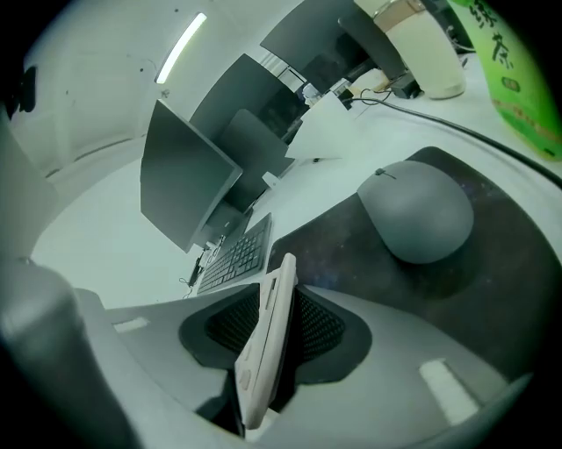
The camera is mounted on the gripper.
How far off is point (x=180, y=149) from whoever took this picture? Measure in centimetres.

25.9

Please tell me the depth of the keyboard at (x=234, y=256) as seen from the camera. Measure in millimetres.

293

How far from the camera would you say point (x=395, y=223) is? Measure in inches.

2.4

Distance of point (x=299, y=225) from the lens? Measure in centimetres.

19.5

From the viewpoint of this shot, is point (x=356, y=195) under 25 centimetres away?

Yes.

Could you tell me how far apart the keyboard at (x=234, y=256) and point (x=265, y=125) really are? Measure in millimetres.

372

